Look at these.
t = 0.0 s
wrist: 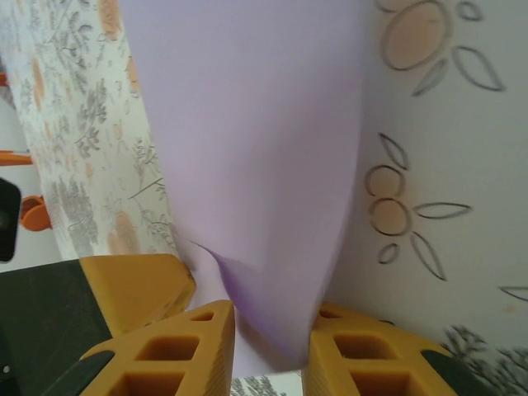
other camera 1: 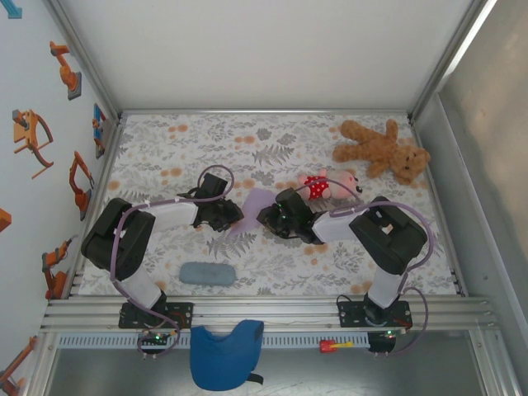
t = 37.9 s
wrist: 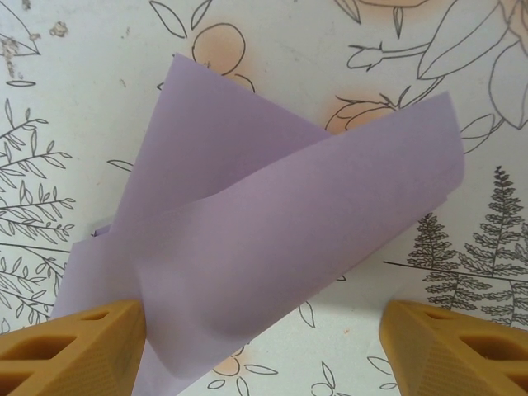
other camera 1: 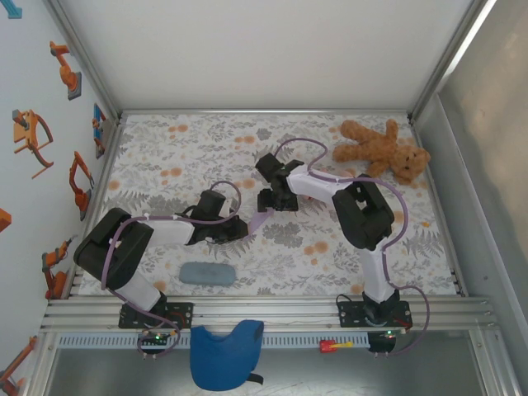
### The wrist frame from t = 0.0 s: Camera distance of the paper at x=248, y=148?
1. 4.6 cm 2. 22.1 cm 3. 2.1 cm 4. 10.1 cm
4.

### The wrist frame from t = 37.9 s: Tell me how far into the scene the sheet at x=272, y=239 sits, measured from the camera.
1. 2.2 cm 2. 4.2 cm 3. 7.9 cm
3.

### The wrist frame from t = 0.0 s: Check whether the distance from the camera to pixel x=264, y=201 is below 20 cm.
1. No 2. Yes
2.

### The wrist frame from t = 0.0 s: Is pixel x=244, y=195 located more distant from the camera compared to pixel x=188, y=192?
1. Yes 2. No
2.

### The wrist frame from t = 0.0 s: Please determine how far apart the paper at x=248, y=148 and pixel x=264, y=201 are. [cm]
1.7 cm

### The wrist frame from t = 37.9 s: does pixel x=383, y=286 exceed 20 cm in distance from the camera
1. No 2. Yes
1.

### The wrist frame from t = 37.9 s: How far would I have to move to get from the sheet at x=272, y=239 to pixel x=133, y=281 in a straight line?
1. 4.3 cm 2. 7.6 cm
1.

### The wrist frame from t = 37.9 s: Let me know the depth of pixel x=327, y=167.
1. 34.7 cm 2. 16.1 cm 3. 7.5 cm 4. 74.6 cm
3.

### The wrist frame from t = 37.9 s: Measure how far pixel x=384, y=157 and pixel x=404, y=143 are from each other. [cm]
0.6 cm

